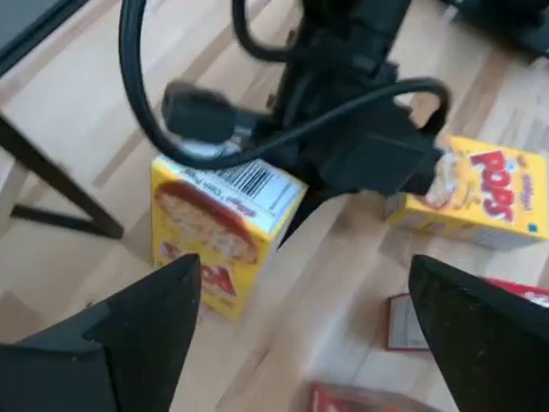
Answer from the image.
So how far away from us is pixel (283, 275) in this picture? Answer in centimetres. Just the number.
29.7

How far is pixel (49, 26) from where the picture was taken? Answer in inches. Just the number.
13.9

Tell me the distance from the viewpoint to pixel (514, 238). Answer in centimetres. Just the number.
29.7

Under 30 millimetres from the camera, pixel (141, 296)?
No.

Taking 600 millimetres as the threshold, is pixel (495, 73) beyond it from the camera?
No.

